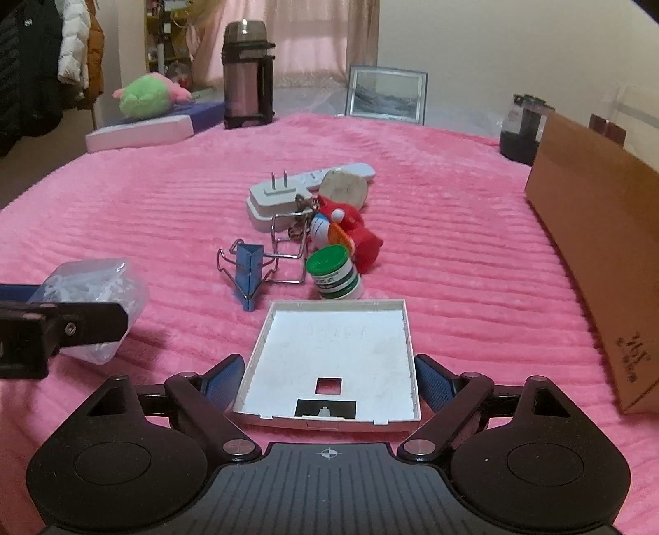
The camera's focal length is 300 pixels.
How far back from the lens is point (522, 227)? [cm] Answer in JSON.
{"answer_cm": 30.3}

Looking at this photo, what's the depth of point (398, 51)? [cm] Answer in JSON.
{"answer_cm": 103.6}

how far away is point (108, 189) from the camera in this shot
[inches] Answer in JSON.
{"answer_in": 15.7}

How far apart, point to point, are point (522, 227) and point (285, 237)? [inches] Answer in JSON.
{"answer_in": 10.5}

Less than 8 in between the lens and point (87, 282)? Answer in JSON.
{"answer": true}

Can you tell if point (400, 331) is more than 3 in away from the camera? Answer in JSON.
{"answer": true}

